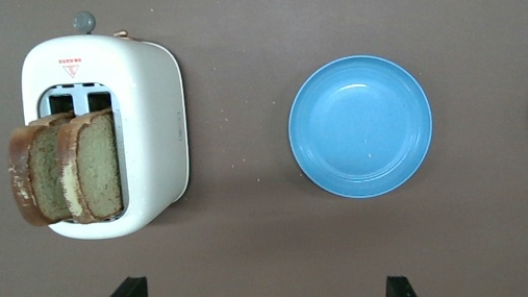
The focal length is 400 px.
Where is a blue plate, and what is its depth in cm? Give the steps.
Pixel: (360, 115)
Edges: (288, 126), (431, 126)
Size in the image = 431 - 288 = 143 px
True size ~ 19.8 cm
Depth = focal length * true size / size in the image = 400 * 19.8 / 143 = 55.4 cm
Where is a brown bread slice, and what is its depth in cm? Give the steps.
Pixel: (32, 146)
Edges: (39, 225), (41, 118)
Size in the image = sqrt((41 - 39)**2 + (225 - 118)**2) = 107 px
True size ~ 10.2 cm
Depth = focal length * true size / size in the image = 400 * 10.2 / 107 = 38.1 cm
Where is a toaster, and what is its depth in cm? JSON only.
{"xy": [85, 73], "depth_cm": 41.9}
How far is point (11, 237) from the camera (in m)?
0.611
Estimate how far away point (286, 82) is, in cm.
57.6
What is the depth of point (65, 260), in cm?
61.4
